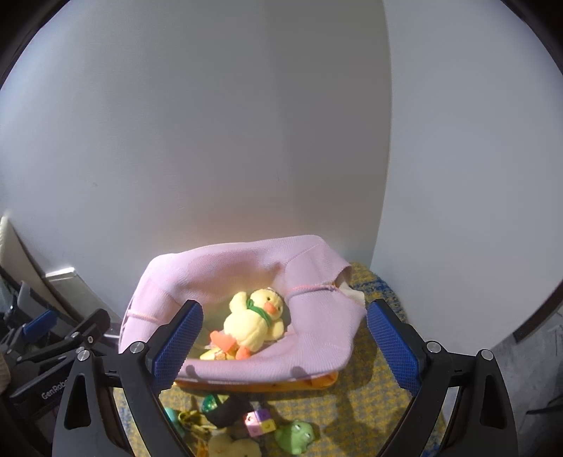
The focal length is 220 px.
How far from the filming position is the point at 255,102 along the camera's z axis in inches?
10.79

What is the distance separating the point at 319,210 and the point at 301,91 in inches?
8.87

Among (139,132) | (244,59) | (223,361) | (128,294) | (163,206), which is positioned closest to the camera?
(223,361)

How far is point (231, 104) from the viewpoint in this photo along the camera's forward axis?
0.271 meters

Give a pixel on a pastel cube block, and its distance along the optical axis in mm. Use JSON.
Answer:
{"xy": [260, 422], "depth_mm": 233}

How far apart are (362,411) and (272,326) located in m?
0.205

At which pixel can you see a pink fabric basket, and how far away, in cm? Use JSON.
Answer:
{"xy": [317, 326], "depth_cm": 21.6}

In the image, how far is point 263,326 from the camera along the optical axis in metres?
0.319

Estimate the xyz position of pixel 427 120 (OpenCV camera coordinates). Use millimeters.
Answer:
(192, -163, 209)

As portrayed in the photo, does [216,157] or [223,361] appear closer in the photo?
[223,361]

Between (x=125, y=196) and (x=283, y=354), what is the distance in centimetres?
40.5

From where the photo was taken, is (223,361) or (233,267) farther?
(233,267)

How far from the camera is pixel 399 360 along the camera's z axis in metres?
0.071

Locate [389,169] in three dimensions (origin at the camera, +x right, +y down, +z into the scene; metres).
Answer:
(0.198, -0.136, 0.357)

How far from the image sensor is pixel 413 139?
0.256m

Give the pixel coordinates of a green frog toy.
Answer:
(295,436)

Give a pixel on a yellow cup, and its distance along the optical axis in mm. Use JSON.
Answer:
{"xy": [211, 354], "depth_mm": 305}

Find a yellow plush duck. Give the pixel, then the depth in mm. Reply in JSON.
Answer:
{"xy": [253, 321], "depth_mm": 314}

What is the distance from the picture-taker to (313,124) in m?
0.303

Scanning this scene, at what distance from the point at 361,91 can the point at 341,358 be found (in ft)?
1.203

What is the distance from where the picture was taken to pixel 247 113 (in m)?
0.284

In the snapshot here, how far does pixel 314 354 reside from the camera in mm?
193
